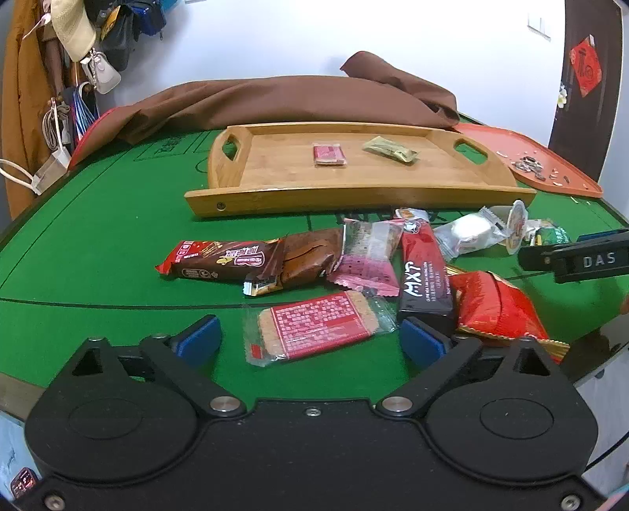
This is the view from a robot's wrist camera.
> how far is the chocolate bar located at (x=232, y=261) from the pink-wrapped cake located at (x=367, y=258) in real life
In inches, please. Just the number.
3.4
> Quick one: the pink-wrapped cake located at (x=367, y=258) nearer the lens than the spot at (x=479, y=449)? (Y/N)
N.
> Which is further into the scene, the red biscuit pack located at (x=318, y=326) or the chocolate bar located at (x=232, y=261)?
chocolate bar
> the depth at the black bar located at (x=425, y=275), in inches? Just the number.
7.0
> Would you say the red bag located at (x=495, y=307) lies more than 3 inches from where the camera is? (Y/N)
Y.
> Has the spot at (x=163, y=365) got more than 6 inches of space between it and the camera? (Y/N)
N.
> Let me know the depth of the spot at (x=423, y=65). In inches, please. Just the number.
37.2
